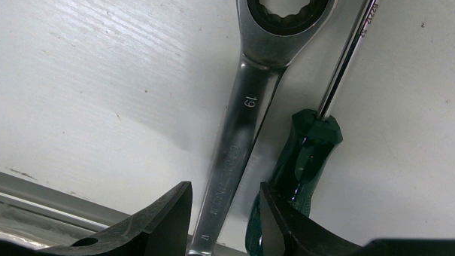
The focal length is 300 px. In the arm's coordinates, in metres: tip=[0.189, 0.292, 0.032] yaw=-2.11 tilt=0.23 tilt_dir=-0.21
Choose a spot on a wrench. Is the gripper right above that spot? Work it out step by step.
Wrench: pixel (273, 40)
Spot straight below the gripper: (226, 174)
Offset right in the picture ≈ 0.020 m
Offset up in the picture ≈ 0.071 m
Picture right, in the arm's axes = (cos(yaw), sin(yaw)) = (cos(-2.11), sin(-2.11)) = (-0.513, -0.858)
Picture up, in the arm's axes = (-sin(yaw), cos(yaw)) = (0.858, -0.513)
Move = offset right × picture right + offset up × picture up = 0.020 × (-0.513, -0.858) + 0.071 × (0.858, -0.513) = (0.051, -0.054) m
Goal = tip + move = (0.189, 0.292) + (0.051, -0.054) = (0.240, 0.238) m
Length of the move = √(0.051² + (-0.054)²) = 0.074 m
Lined up (within 0.02 m)? 0.074 ≥ 0.02, so no
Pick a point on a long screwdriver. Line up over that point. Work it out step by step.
Long screwdriver: pixel (315, 134)
Spot straight below the gripper: (226, 174)
Offset right in the picture ≈ 0.042 m
Offset up in the picture ≈ 0.031 m
Picture right, in the arm's axes = (cos(yaw), sin(yaw)) = (cos(-2.11), sin(-2.11)) = (-0.513, -0.858)
Picture up, in the arm's axes = (-sin(yaw), cos(yaw)) = (0.858, -0.513)
Move = offset right × picture right + offset up × picture up = 0.042 × (-0.513, -0.858) + 0.031 × (0.858, -0.513) = (0.005, -0.052) m
Goal = tip + move = (0.189, 0.292) + (0.005, -0.052) = (0.194, 0.240) m
Length of the move = √(0.005² + (-0.052)²) = 0.052 m
Already lined up (within 0.02 m)? 0.052 ≥ 0.02, so no
